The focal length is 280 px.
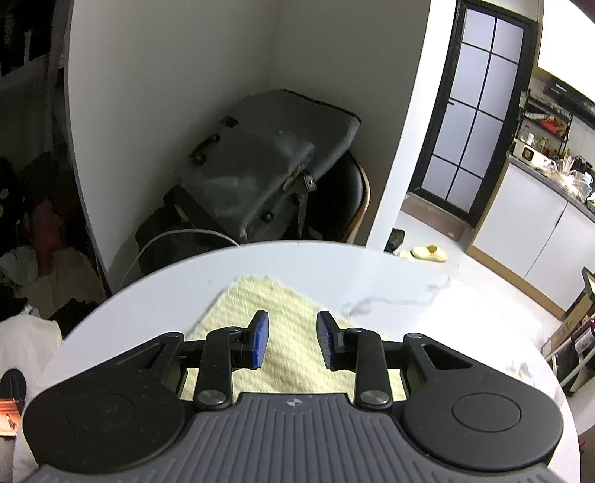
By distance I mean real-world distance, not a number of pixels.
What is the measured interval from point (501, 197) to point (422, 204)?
0.871 metres

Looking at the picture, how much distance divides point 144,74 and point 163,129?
0.166 metres

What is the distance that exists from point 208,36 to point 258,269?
0.668 metres

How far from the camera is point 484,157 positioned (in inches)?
68.74

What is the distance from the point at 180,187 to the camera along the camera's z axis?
0.664 meters

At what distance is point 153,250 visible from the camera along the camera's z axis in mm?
606

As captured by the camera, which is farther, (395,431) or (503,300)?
(503,300)

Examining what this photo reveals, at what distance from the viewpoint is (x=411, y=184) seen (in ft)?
7.465

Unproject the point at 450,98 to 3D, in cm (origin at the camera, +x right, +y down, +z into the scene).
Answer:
(125.6, -124.2, 171.1)

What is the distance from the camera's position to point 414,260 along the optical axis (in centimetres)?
154.6

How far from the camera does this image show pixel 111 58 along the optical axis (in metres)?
0.399

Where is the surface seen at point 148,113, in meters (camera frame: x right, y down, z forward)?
(-0.373, -0.350, 0.562)

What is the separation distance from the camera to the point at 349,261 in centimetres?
33.0

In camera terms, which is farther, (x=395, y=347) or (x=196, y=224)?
(x=196, y=224)

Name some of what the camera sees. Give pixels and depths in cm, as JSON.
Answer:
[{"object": "towel", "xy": [290, 301], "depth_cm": 26.8}]

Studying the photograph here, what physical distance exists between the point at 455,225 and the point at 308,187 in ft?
6.427

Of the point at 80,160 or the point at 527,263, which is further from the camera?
the point at 527,263

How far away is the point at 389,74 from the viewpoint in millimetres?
535
